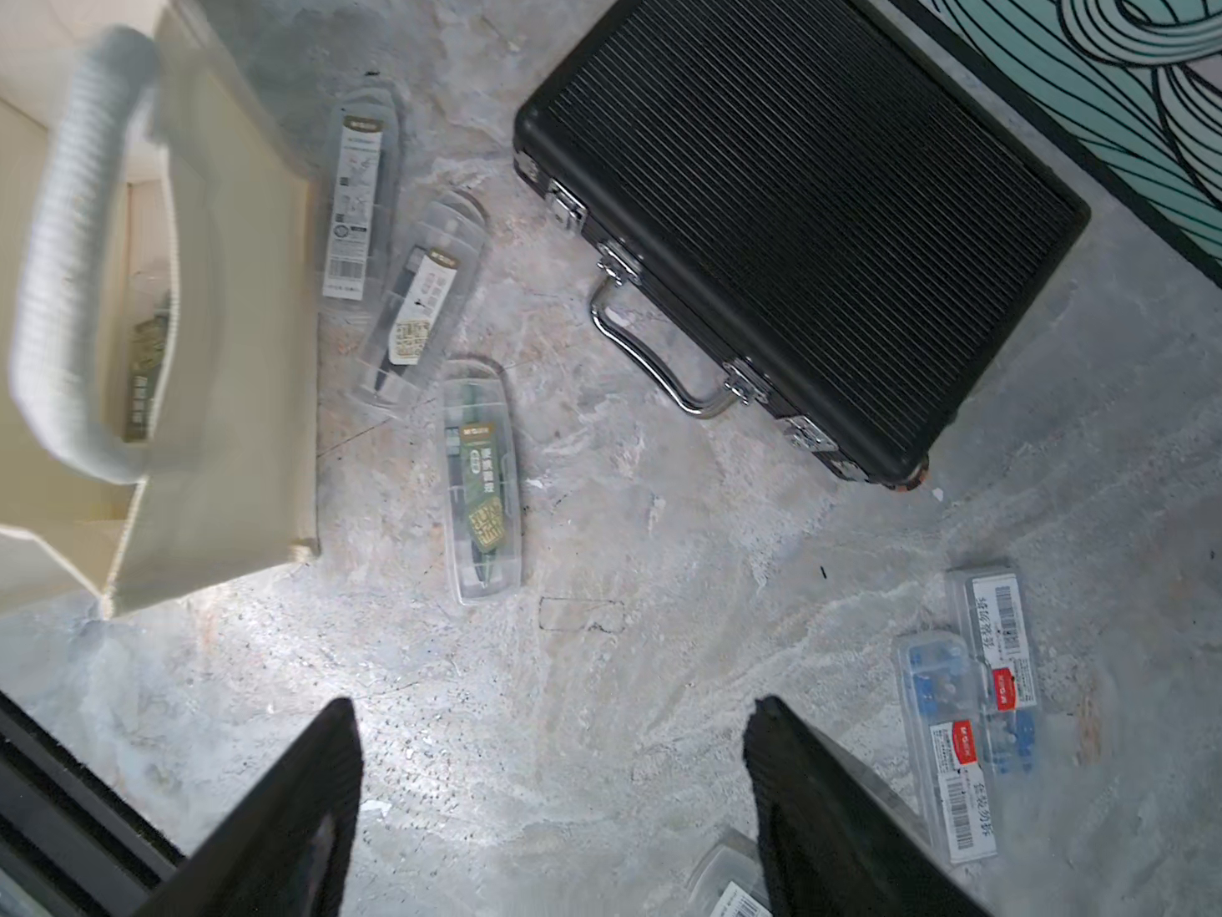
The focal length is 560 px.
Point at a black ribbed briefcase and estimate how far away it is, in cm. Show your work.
Pixel: (803, 195)
Edges: (586, 33), (972, 387)
Apparent span = sqrt((972 - 586)^2 + (387 - 33)^2) = 524 px
Real span ≈ 30.8 cm
Depth = focal length * real span / apparent span = 560 * 30.8 / 524 = 32.9 cm
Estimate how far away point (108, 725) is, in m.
0.333
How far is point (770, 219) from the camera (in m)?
0.341
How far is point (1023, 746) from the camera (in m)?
0.388
